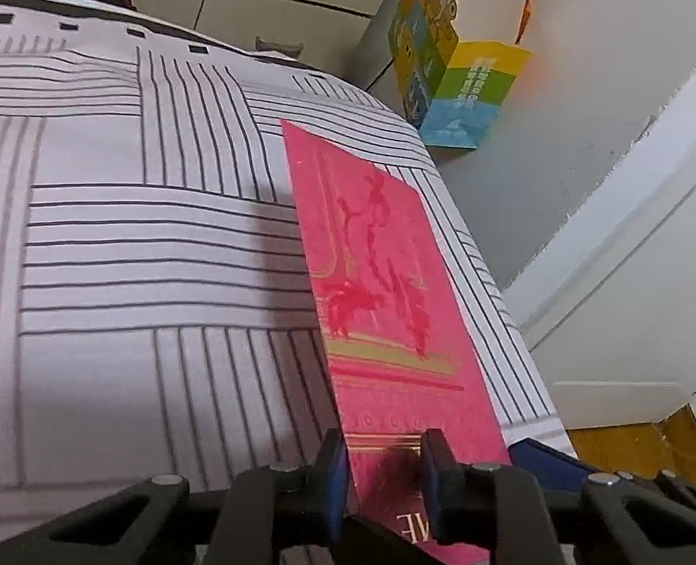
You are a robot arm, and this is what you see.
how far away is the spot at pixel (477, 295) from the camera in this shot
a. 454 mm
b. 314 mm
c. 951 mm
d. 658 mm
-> b
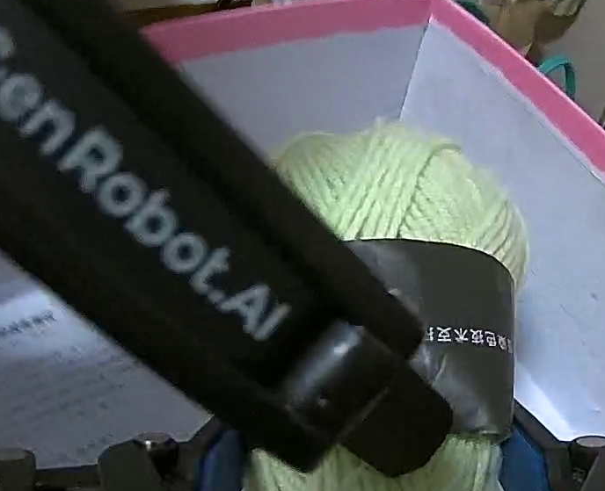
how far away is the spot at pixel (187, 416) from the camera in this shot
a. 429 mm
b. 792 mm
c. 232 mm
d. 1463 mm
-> c
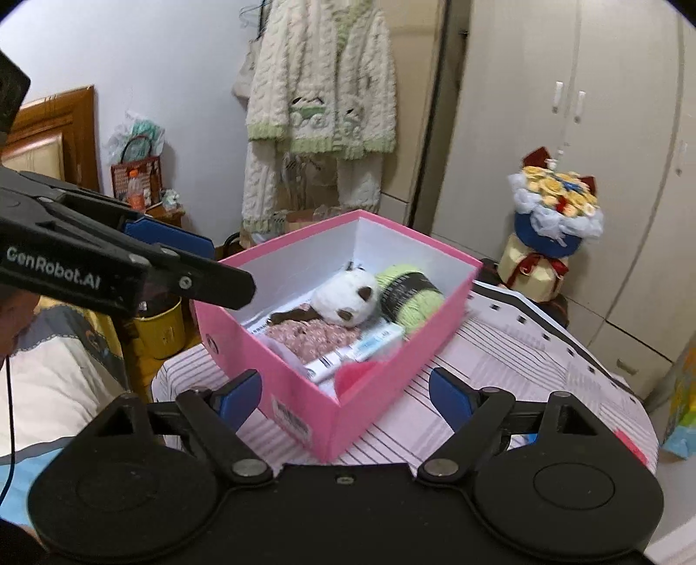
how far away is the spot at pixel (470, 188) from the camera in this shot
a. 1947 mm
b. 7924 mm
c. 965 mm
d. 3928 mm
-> c
